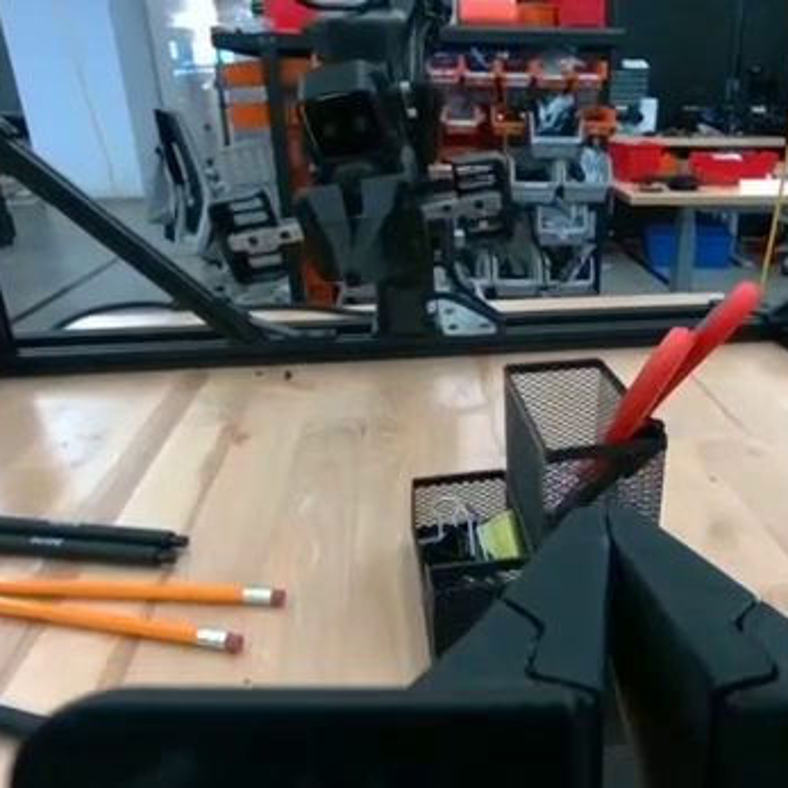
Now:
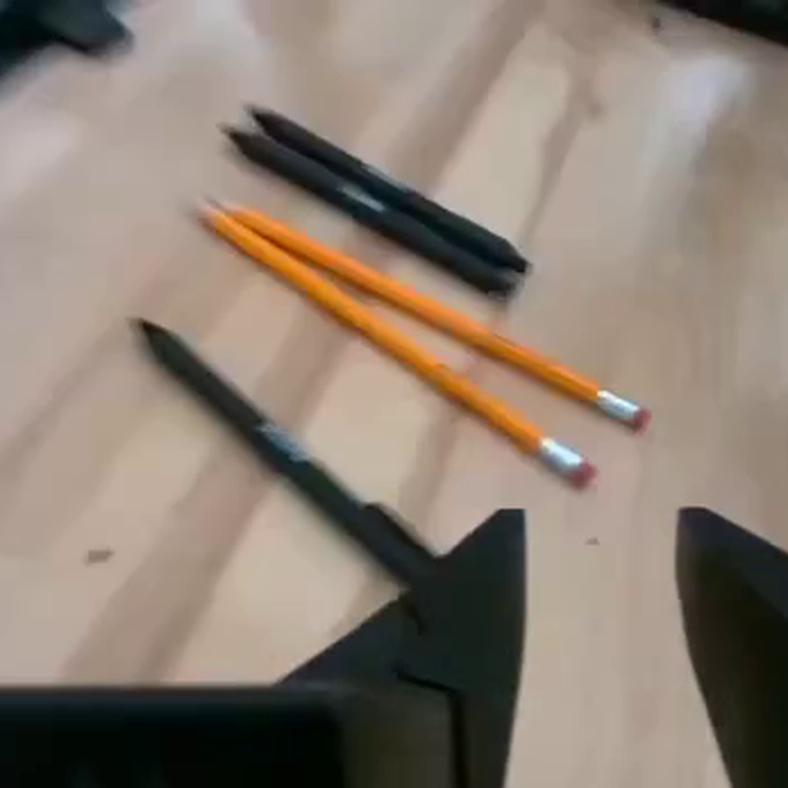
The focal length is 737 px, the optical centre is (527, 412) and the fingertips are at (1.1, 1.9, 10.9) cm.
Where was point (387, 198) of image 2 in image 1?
[68, 535]
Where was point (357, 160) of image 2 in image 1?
[44, 520]
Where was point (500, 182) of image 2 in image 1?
[167, 499]
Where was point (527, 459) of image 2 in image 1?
[192, 650]
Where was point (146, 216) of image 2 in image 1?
out of view
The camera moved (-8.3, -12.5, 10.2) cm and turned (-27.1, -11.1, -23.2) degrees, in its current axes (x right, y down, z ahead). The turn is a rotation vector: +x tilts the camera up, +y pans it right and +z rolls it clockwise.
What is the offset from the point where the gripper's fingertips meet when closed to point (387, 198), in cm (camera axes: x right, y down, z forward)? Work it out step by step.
Same point in image 1: (68, 535)
Lens distortion: small
Corrected for the turn = (68, 535) rotated by (27.1, 11.1, 23.2) degrees = (275, 25)
Disparity in y = 25 − 198 = -173 px
Pixels from centre = 25 − 412 = -387 px
Depth = (focal length × move down − pixels from centre × move ahead) / disparity = (737 × (-12.5) − (-387) × 10.2) / (-173) = (-9212.5 − (-3947.4)) / (-173) = -5265.1 / (-173) = 30.4 cm
Right of the camera = (x − centre x) × depth / focal length = (387 − 527) × 30.4 / 737 = -5.8 cm
Down from the camera = (y − centre y) × depth / focal length = (198 − 412) × 30.4 / 737 = -8.8 cm
Offset = (right, down, depth) − fingertips = (-5.8, -8.8, 30.4) − (1.1, 1.9, 10.9) = (-6.9, -10.7, 19.5) cm
Between the fingers? no
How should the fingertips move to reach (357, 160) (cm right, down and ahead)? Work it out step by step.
Same point in image 1: (44, 520)
Lens distortion: small
Corrected for the turn = (44, 520) rotated by (27.1, 11.1, 23.2) degrees = (256, 1)
Disparity in y = 1 − 160 = -159 px
Pixels from centre = 1 − 412 = -411 px
Depth = (focal length × move down − pixels from centre × move ahead) / disparity = (737 × (-12.5) − (-411) × 10.2) / (-159) = (-9212.5 − (-4192.2)) / (-159) = -5020.3 / (-159) = 31.6 cm
Right of the camera = (x − centre x) × depth / focal length = (357 − 527) × 31.6 / 737 = -7.3 cm
Down from the camera = (y − centre y) × depth / focal length = (160 − 412) × 31.6 / 737 = -10.8 cm
Offset = (right, down, depth) − fingertips = (-7.3, -10.8, 31.6) − (1.1, 1.9, 10.9) = (-8.4, -12.7, 20.7) cm
Between the fingers? no
